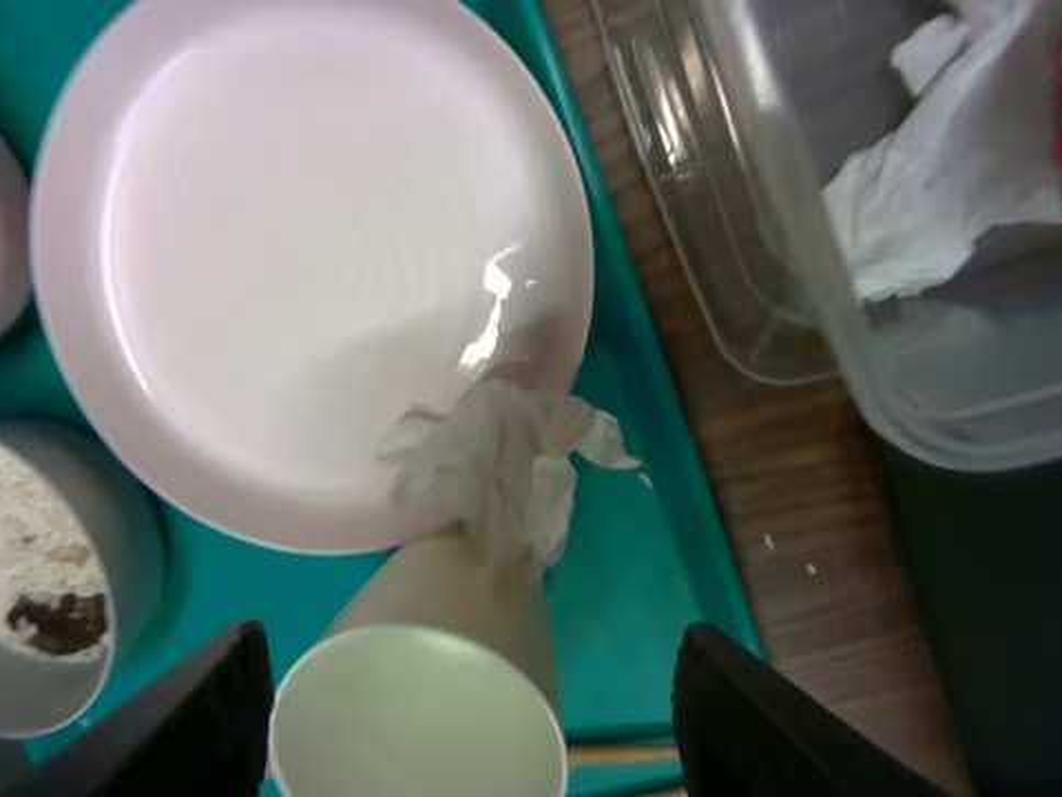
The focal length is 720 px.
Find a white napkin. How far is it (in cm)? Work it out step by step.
Pixel: (483, 457)
Edge pixels: (466, 525), (547, 395)
Apparent span = √((547 - 466)² + (525 - 395)²) = 153 px
Actual span ≈ 4.8 cm
Depth = focal length × actual span / apparent span = 720 × 4.8 / 153 = 22.6 cm
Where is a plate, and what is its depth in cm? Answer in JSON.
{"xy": [315, 240], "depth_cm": 23.9}
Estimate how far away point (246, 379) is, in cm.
25.6
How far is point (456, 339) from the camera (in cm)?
23.6
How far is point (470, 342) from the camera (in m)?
0.23
